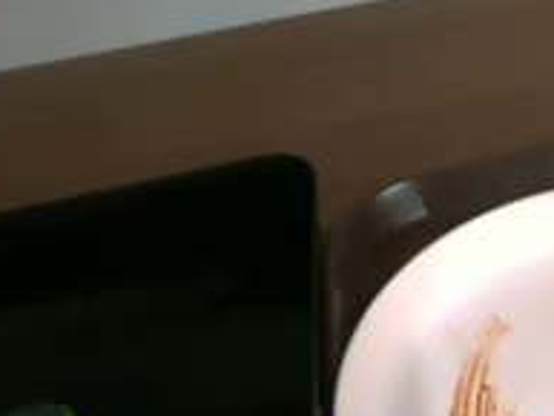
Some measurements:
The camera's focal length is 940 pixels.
<question>How far into the scene is the surface at <475, 127>, counting from the camera (mm)?</question>
<answer>Close to 457 mm.</answer>
<question>What's the 3D distance the surface at <475, 127> to the surface at <277, 365> (mm)?</question>
<answer>Somewhere around 169 mm.</answer>
<question>Which object, the surface at <377, 317> or the surface at <167, 113>, has more distance to the camera?</question>
<answer>The surface at <167, 113> lies farther out.</answer>
<question>nearer the camera? the surface at <360, 273> or the surface at <282, 96></question>
<answer>Going with the surface at <360, 273>.</answer>
<question>Report the point-to-point distance between the surface at <282, 96> and the surface at <377, 317>. In mm, please.</question>
<answer>Just about 235 mm.</answer>
<question>Depth ordering question: the surface at <208, 273> in front of the surface at <277, 365> relative to the camera?</question>
<answer>No</answer>
